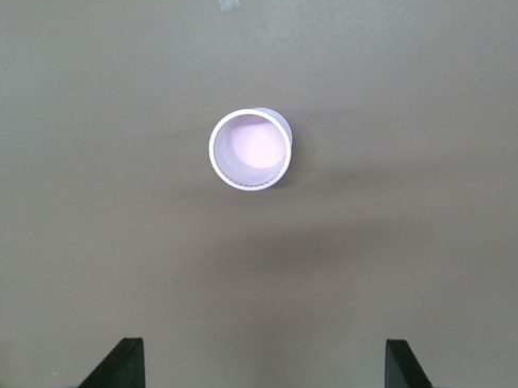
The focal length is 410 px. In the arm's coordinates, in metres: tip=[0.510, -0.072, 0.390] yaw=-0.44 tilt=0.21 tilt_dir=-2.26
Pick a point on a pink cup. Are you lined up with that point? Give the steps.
Pink cup: pixel (252, 150)
Spot straight below the gripper: (299, 156)
Gap right in the image ≈ -0.062 m
Gap up in the image ≈ 0.009 m
Image right, in the arm's axes = (cos(yaw), sin(yaw)) = (cos(-0.44), sin(-0.44)) = (0.905, -0.426)
Image up, in the arm's axes = (-sin(yaw), cos(yaw)) = (0.426, 0.905)
Move = gap right × image right + gap up × image up = -0.062 × (0.905, -0.426) + 0.009 × (0.426, 0.905) = (-0.052, 0.035) m
Target = tip + move = (0.510, -0.072) + (-0.052, 0.035) = (0.458, -0.037) m
Length of the move = √((-0.052)² + 0.035²) = 0.063 m
Lined up (within 0.02 m)? 0.063 ≥ 0.02, so no
